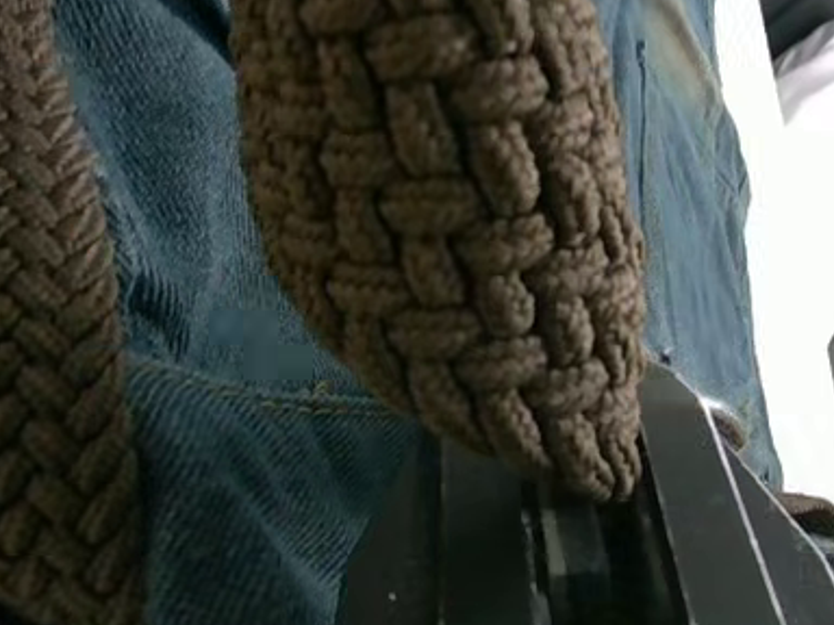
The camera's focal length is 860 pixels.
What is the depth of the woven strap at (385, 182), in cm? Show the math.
Real span ~ 2.7 cm
Opposite edges: (252, 198), (621, 154)
Span in pixels = sqrt((621 - 252)**2 + (198 - 154)**2) = 372 px
Distance from the camera = focal length * real span / span in pixels = 860 * 2.7 / 372 = 6.2 cm
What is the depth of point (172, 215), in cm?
11.3
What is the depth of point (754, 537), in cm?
6.5
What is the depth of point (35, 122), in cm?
9.3
